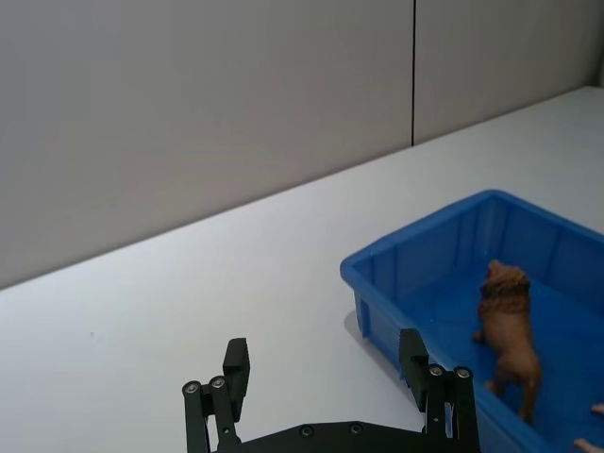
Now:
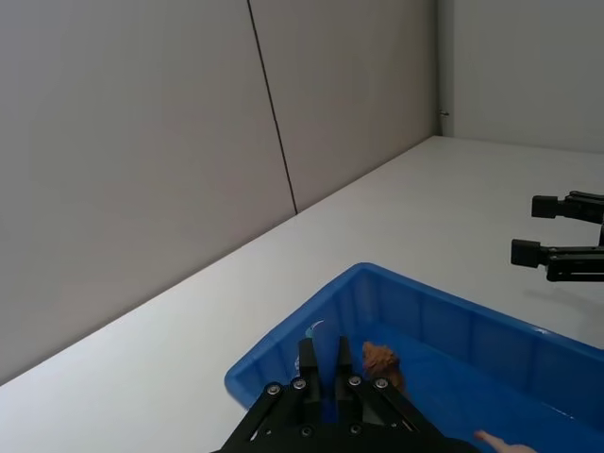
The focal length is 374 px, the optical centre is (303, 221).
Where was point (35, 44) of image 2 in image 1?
out of view
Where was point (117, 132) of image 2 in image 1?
[261, 28]
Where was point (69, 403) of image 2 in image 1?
[191, 268]
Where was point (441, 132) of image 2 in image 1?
[598, 83]
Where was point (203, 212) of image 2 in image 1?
[324, 126]
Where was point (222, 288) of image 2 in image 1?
[332, 201]
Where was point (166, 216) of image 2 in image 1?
[290, 122]
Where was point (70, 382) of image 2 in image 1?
[192, 253]
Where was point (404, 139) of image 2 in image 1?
[551, 84]
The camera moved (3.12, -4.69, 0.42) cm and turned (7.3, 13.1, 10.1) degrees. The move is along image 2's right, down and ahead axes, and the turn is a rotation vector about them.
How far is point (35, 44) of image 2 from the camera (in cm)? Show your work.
In image 1: out of view, so can't triangulate
Depth by eye ~ 35.8 cm
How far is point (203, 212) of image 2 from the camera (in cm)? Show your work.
In image 1: (324, 126)
Lens distortion: small
With the camera's turn undone = (324, 126) rotated by (-7.3, -13.1, -10.1) degrees = (226, 179)
Disparity in y = 179 - 212 = -33 px
Pixels from centre = 179 - 221 = -42 px
Depth = (focal length * move down - pixels from centre * move ahead) / disparity = (374 * (-4.69) - (-42) * 0.42) / (-33) = (-1754.06 - (-17.64)) / (-33) = -1736.42 / (-33) = 52.6 cm
